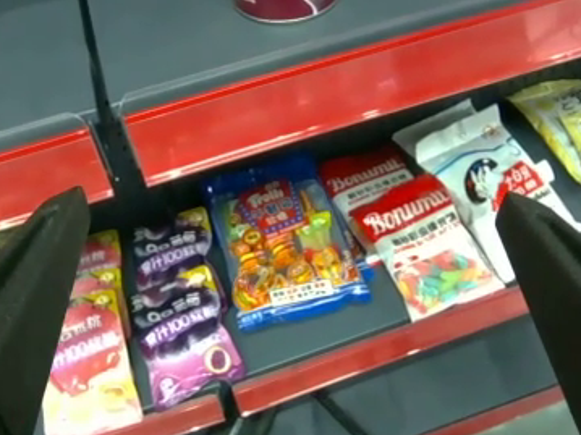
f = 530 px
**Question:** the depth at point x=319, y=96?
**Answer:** Approx. 29.4 cm.

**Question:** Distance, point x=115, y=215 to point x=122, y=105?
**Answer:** Approx. 48.7 cm.

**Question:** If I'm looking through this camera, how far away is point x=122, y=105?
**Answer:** Approx. 26.9 cm.

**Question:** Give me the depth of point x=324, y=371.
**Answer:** Approx. 63.1 cm.

